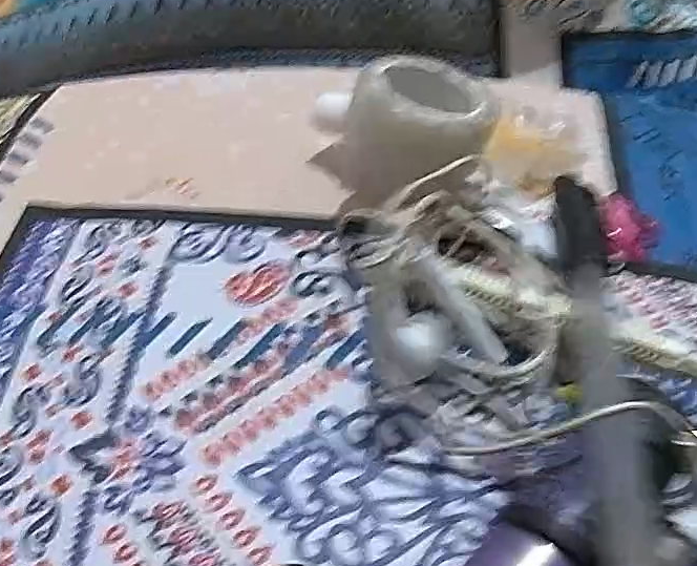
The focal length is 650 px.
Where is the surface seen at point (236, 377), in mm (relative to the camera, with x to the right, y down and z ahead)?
(-27, 22, 151)

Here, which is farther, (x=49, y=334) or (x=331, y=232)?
(x=331, y=232)

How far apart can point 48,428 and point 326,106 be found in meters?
0.14

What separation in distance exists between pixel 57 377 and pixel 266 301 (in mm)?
58

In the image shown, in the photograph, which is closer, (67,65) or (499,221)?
(499,221)

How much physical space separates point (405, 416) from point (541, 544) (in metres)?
0.05

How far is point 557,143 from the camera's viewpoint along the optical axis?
210 millimetres

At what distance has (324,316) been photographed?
0.16 meters

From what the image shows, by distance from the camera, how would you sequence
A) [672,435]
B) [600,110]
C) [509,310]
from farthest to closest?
[600,110] > [509,310] > [672,435]

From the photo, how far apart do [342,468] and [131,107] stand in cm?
16.5

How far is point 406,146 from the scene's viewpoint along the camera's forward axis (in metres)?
0.15

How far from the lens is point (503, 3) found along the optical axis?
0.977 feet

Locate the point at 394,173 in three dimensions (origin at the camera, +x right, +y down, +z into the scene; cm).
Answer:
(1.1, -2.7, 15.8)

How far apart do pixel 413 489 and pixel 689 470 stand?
62 millimetres

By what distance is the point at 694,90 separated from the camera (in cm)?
28.6

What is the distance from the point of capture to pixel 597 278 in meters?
0.15

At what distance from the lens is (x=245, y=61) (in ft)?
1.07

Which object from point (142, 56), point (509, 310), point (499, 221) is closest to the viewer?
point (509, 310)

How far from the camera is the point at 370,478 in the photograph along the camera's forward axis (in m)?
0.13

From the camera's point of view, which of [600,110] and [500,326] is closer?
[500,326]

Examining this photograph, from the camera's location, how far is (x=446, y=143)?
151 mm

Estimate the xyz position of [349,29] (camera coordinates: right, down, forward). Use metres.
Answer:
(-0.004, -0.130, 0.314)

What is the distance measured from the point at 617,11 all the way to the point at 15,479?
0.33 metres
